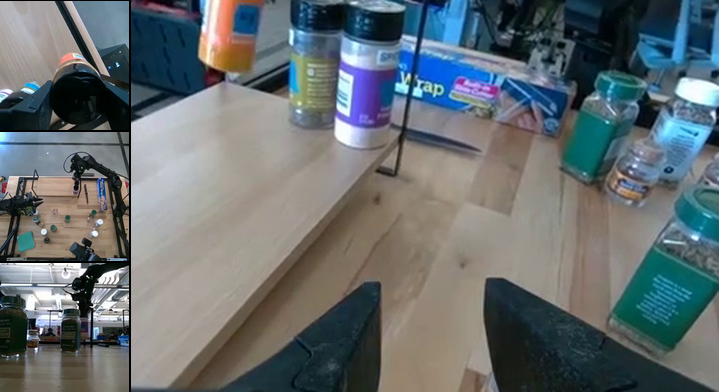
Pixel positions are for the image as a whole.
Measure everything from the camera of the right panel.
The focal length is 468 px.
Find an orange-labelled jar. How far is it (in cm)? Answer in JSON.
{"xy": [230, 15], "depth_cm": 37.5}
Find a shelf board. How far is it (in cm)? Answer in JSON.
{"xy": [138, 216], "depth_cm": 28.6}
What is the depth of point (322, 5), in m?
0.36
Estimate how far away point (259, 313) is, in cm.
29.0
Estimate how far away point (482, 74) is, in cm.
56.6
